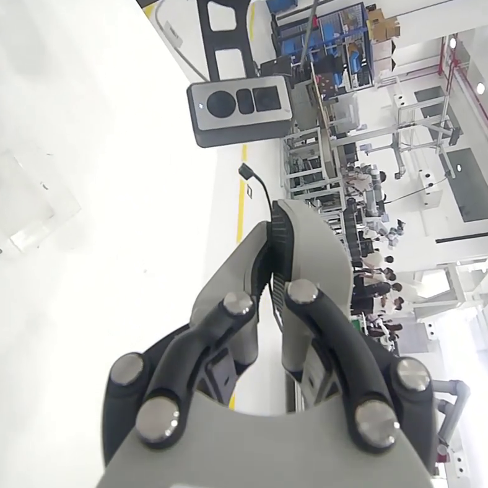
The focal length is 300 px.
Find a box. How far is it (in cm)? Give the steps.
Location: (381, 28)
Edges: (368, 26), (398, 23)
Size in pixels = sqrt((398 - 368)^2 + (26 - 23)^2) = 30 px
Physical size ≈ 48.2 cm
Depth = focal length * physical size / size in pixels = 300 * 48.2 / 30 = 482.0 cm
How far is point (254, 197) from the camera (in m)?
3.33
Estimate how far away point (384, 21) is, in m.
4.50
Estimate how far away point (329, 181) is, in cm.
457.4
